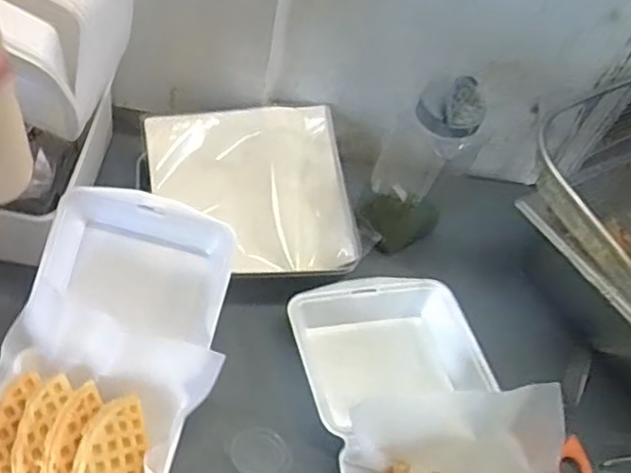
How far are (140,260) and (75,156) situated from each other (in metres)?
0.137

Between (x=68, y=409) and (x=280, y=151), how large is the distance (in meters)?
0.404

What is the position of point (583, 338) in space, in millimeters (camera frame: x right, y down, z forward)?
(279, 113, 719)

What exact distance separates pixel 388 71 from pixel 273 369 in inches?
15.33

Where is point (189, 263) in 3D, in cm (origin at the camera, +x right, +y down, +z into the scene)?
(-13.7, 2.9, 63.5)

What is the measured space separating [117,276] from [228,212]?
0.168 meters

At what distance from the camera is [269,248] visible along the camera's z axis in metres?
0.718

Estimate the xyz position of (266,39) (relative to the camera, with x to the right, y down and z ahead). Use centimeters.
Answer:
(-6.4, -23.0, 74.0)

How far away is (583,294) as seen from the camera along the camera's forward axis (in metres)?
0.737

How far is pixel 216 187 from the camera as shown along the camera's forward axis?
0.743m

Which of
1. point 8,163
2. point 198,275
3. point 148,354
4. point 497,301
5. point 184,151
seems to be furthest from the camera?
point 497,301

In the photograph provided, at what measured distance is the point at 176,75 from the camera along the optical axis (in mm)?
733

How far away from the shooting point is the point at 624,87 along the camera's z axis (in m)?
0.808

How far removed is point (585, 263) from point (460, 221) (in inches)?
8.56

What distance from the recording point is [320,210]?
73.5 centimetres

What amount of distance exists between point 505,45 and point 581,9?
73mm

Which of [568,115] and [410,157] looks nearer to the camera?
[410,157]

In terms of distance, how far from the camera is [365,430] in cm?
56.7

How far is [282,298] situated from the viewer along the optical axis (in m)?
0.664

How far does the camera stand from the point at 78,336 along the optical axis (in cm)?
55.5

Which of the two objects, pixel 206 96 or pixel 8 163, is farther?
pixel 206 96

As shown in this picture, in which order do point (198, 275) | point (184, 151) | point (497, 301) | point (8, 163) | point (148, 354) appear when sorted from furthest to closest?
point (497, 301)
point (184, 151)
point (198, 275)
point (148, 354)
point (8, 163)
